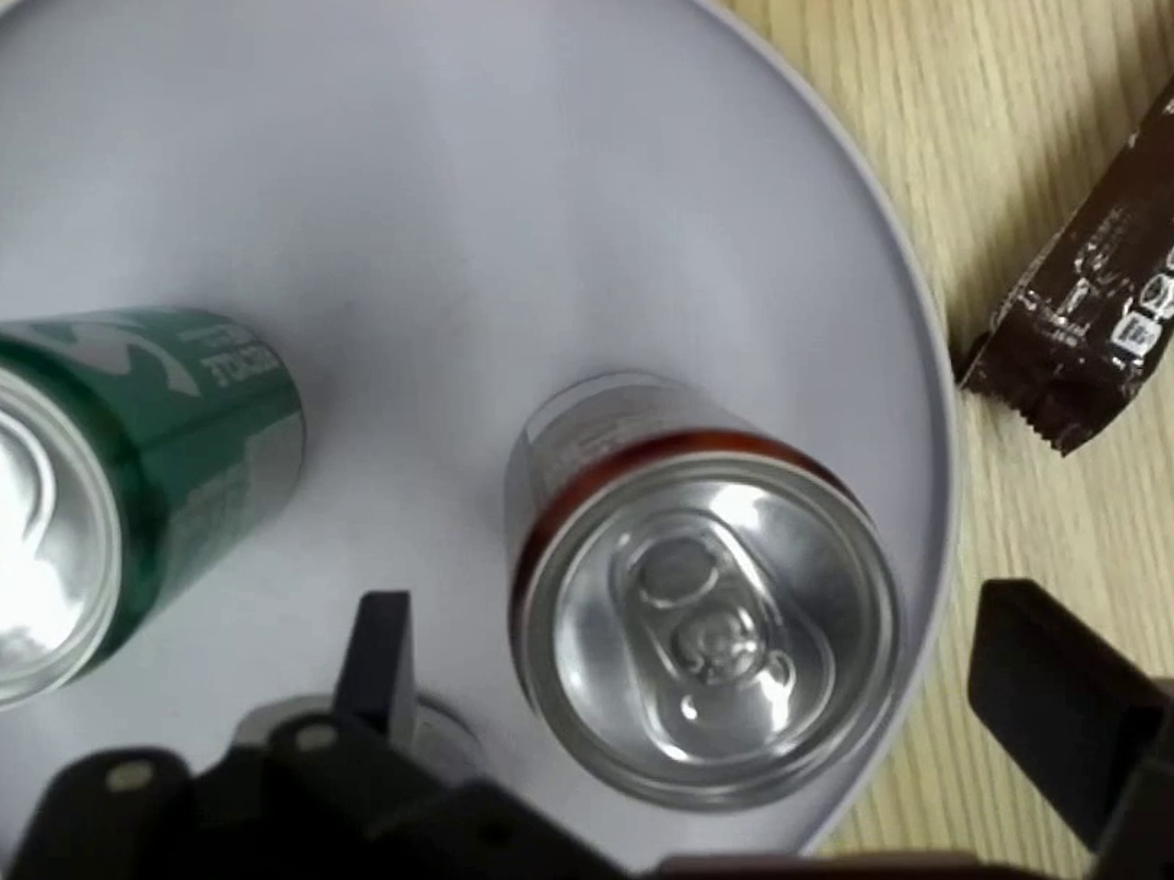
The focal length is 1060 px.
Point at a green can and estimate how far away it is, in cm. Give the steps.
Pixel: (19, 468)
Endpoints: (15, 323), (50, 687)
Size in pixels = sqrt((50 - 15)**2 + (687 - 323)**2) = 366 px
True size ~ 5.3 cm
Depth = focal length * true size / size in pixels = 1060 * 5.3 / 366 = 15.3 cm
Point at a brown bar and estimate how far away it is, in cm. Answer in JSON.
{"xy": [1095, 309], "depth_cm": 21.4}
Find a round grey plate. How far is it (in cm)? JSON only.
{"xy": [508, 197], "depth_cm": 23.6}
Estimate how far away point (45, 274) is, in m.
0.242
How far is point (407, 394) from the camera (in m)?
0.247
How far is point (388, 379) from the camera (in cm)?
24.7
